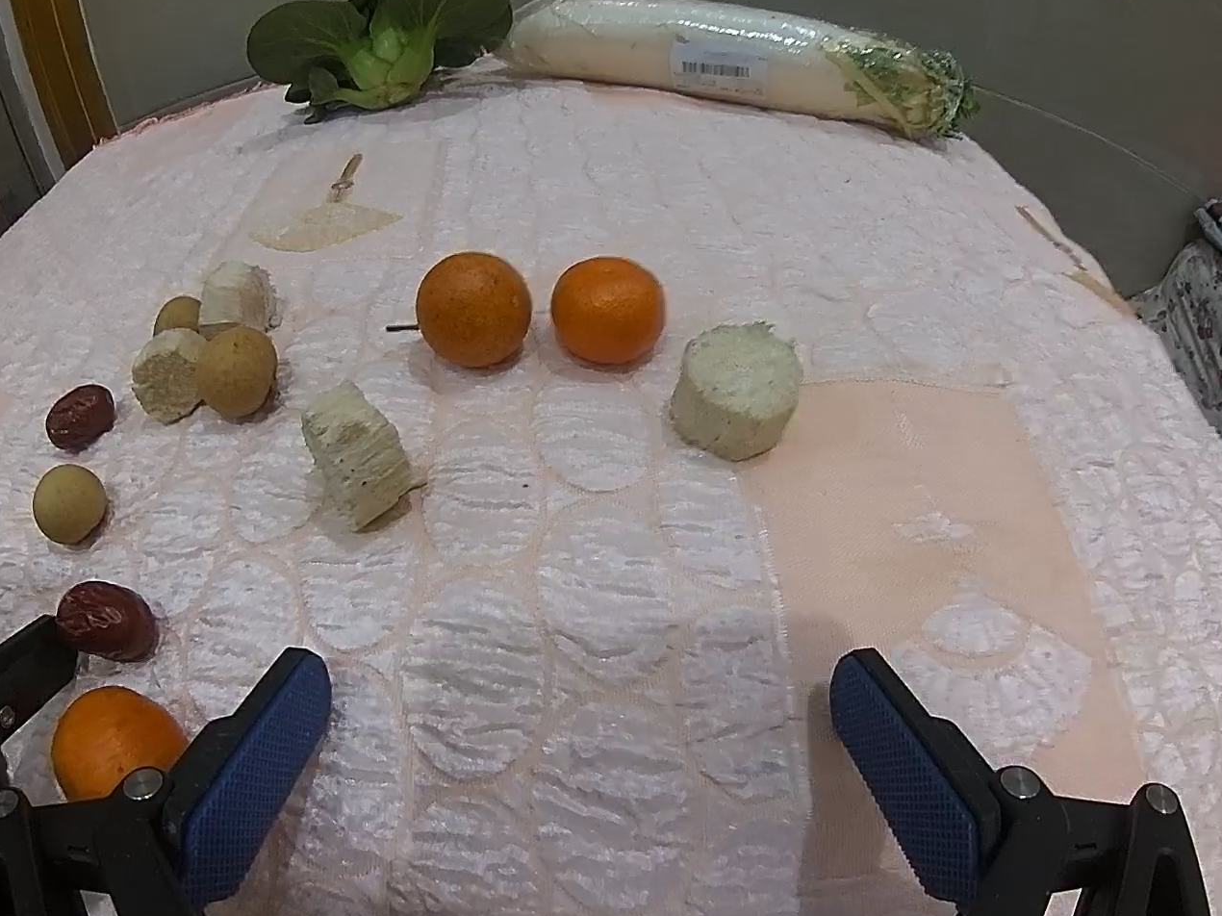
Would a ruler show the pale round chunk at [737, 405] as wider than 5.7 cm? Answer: nope
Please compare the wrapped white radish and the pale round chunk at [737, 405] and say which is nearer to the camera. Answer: the pale round chunk
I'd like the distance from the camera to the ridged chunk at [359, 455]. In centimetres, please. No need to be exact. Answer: roughly 12 cm
